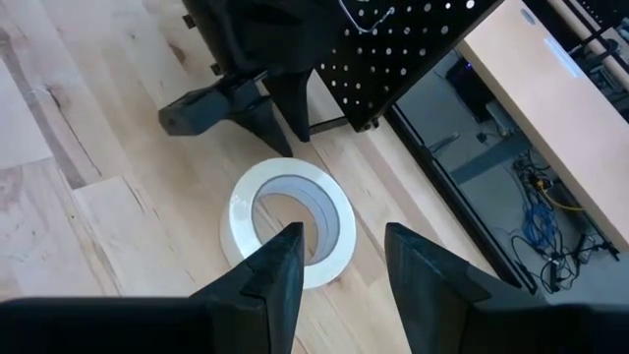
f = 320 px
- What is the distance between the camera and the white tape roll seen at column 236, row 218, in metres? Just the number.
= 0.242
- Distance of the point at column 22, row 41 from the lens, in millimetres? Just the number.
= 262
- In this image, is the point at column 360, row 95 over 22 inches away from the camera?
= No
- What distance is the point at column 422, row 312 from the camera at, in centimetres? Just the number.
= 7.7
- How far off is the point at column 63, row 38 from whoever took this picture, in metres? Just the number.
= 0.279
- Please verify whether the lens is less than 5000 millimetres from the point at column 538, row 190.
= Yes
